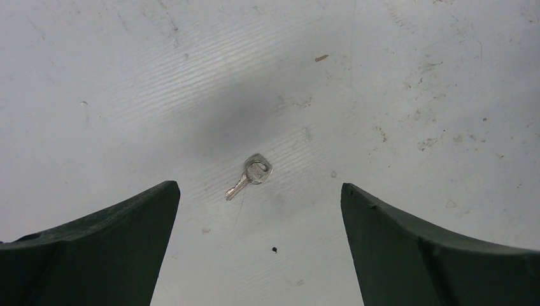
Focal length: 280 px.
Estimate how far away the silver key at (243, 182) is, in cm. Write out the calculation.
True span ≈ 5.4 cm
Endpoints: (226, 199), (266, 160)
Apparent span = sqrt((266 - 226)^2 + (199 - 160)^2) = 56 px
Distance = focal length * true span / apparent span = 280 * 5.4 / 56 = 27.0 cm
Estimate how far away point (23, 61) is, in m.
0.211
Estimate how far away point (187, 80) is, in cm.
23.2
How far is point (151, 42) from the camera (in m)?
0.220
